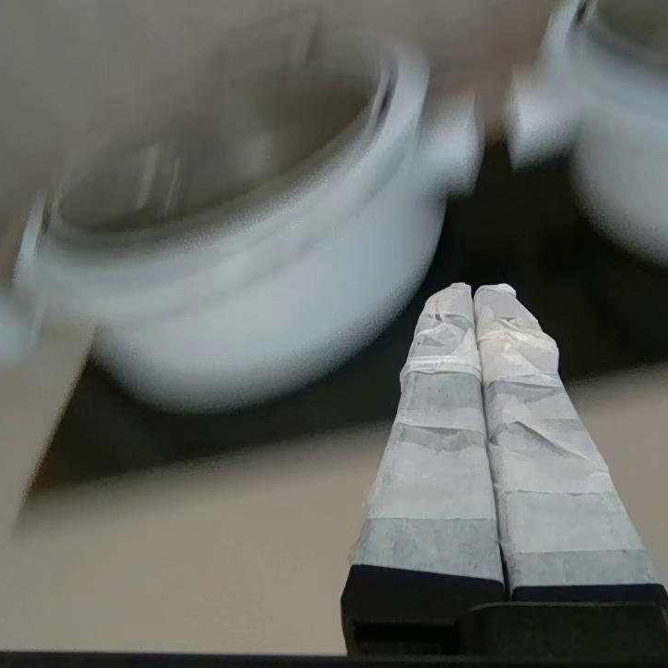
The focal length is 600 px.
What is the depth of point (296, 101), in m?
0.536
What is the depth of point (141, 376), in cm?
45.9
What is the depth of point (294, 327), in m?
0.414
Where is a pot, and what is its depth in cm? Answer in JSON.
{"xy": [237, 242], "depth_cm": 36.2}
